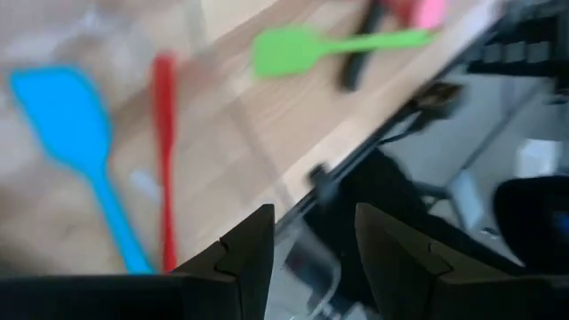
camera depth of the surface at x=132, y=288:
35 millimeters
range to the surface at x=148, y=92:
206 millimeters
less depth (the surface at x=138, y=185 vs the surface at x=226, y=165):
the surface at x=138, y=185
the surface at x=242, y=184 distance to camera:
272 millimeters
